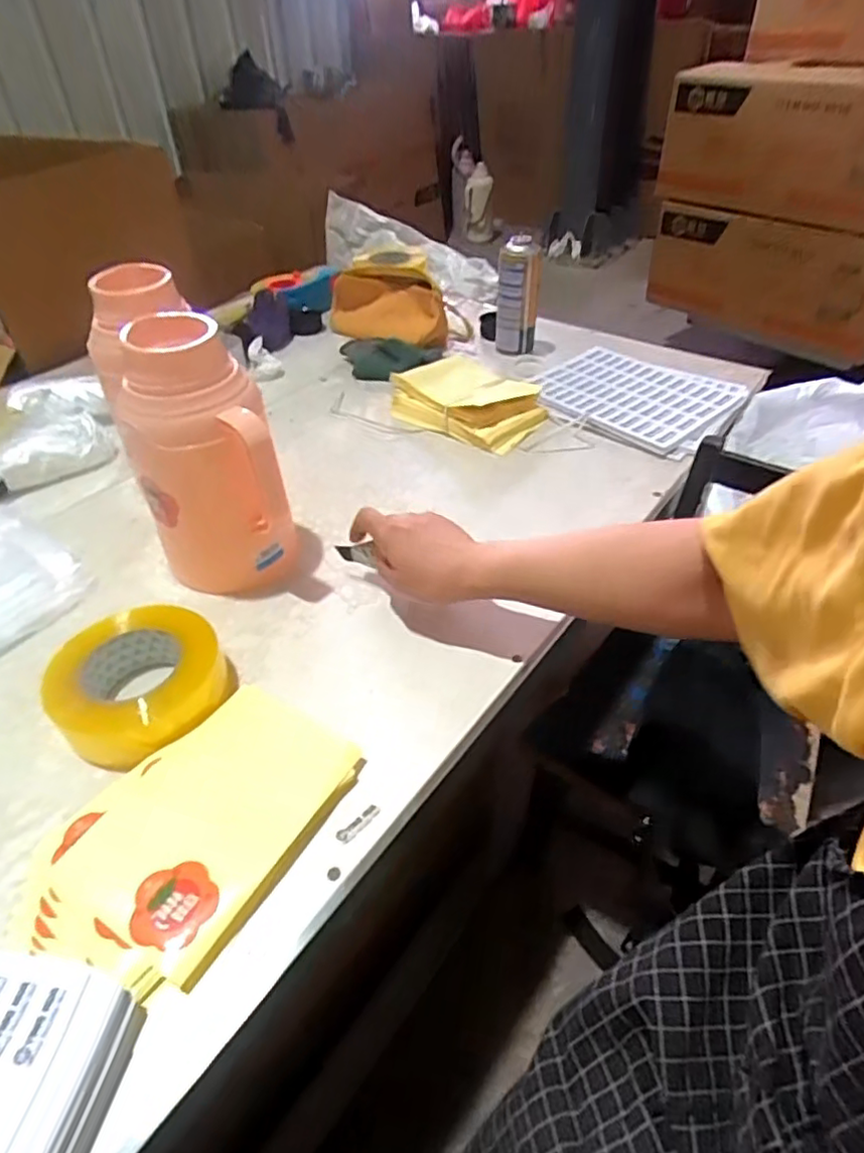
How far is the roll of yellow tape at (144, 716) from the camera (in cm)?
53.8
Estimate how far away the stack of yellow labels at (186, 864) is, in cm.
46.3
